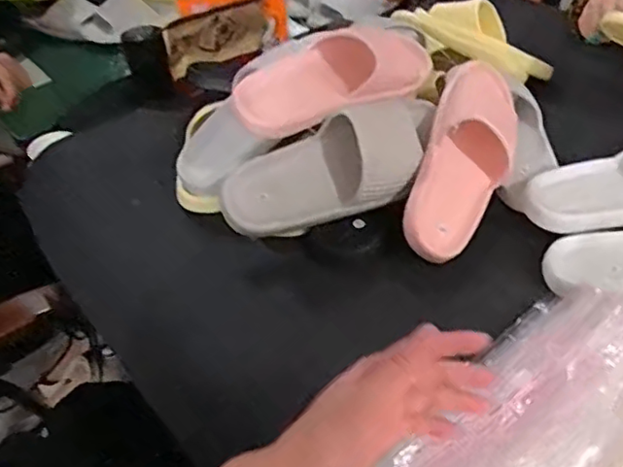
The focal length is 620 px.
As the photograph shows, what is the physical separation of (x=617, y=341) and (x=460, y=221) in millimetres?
231

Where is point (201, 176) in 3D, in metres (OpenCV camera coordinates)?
(-0.136, -0.072, 0.801)

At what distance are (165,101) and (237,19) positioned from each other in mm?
187

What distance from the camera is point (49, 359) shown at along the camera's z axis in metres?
1.14

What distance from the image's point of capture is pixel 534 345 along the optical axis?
1.765 ft

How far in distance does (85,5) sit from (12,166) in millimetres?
659

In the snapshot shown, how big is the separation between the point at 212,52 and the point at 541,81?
542 millimetres

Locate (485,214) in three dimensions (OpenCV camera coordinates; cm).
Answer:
(19.8, -2.2, 69.4)

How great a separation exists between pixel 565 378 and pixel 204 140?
1.653 ft

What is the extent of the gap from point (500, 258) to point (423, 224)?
10.9cm

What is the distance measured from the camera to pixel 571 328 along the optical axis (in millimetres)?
526

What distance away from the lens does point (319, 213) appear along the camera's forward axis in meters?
0.70

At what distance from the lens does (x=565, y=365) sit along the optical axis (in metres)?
0.50

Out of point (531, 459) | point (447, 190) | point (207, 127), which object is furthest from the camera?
point (207, 127)

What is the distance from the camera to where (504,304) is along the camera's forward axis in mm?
696

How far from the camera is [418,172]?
0.68m

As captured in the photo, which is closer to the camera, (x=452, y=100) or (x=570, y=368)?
(x=570, y=368)

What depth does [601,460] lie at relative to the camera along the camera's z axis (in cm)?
42.3

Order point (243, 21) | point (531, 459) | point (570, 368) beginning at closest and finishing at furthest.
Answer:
point (531, 459) < point (570, 368) < point (243, 21)

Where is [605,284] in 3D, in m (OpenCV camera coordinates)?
(0.263, 0.046, 0.536)

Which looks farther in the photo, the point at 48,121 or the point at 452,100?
the point at 48,121

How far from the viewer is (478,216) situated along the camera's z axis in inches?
27.20

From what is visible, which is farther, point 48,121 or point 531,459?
point 48,121
